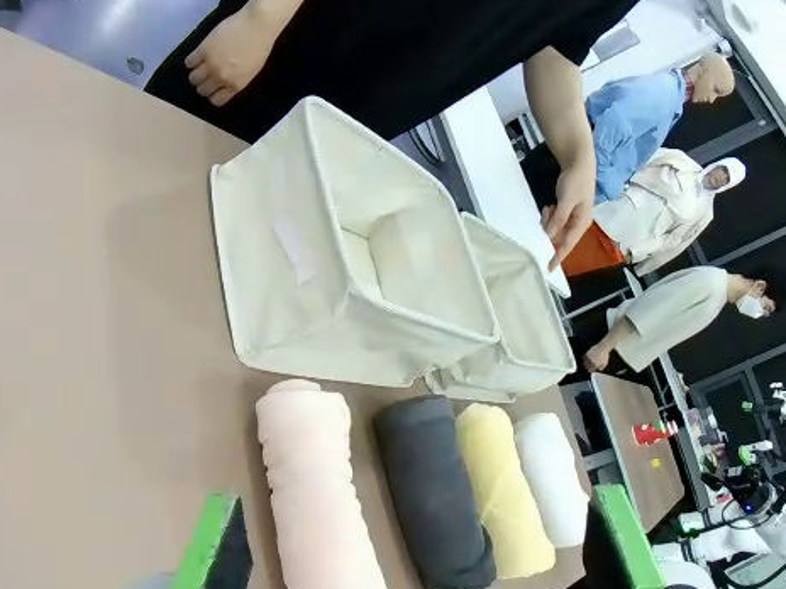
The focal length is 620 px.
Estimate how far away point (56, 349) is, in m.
0.366
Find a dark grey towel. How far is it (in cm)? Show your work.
Position in the image: (449, 545)
Endpoints: (394, 509), (469, 487)
Span in pixels = sqrt((469 - 394)^2 + (509 - 487)^2) = 78 px
Physical span ≈ 7.8 cm
Distance from the camera = focal length * physical span / span in pixels = 620 * 7.8 / 78 = 62.0 cm
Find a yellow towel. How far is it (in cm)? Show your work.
Position in the image: (524, 554)
Endpoints: (475, 405), (530, 575)
Span in pixels = sqrt((530 - 475)^2 + (575 - 405)^2) = 179 px
Physical span ≈ 21.9 cm
Distance from the camera = focal length * physical span / span in pixels = 620 * 21.9 / 179 = 75.9 cm
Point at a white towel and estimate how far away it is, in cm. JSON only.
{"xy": [547, 457], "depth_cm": 89.2}
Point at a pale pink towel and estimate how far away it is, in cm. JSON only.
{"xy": [332, 572], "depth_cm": 41.9}
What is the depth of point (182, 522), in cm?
39.8
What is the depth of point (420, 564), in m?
0.579
